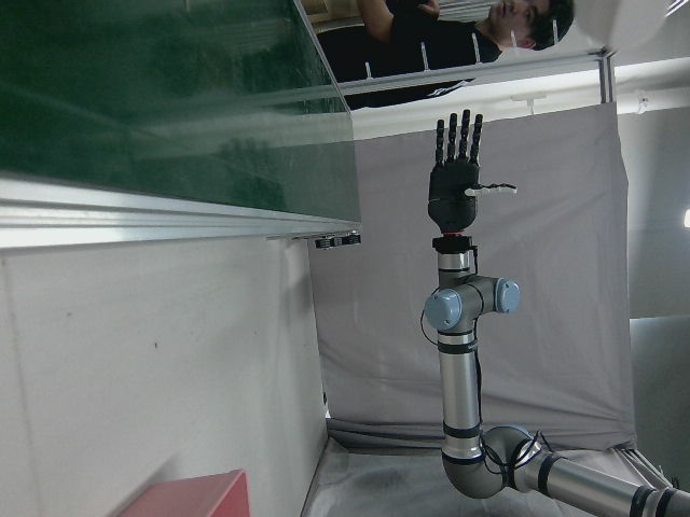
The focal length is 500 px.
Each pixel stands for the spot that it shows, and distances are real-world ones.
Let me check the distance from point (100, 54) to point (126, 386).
43 centimetres
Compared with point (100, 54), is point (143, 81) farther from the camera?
yes
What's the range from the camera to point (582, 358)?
147 centimetres
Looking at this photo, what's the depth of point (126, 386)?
53 centimetres
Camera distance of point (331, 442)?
157 centimetres
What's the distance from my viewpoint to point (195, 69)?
26 centimetres
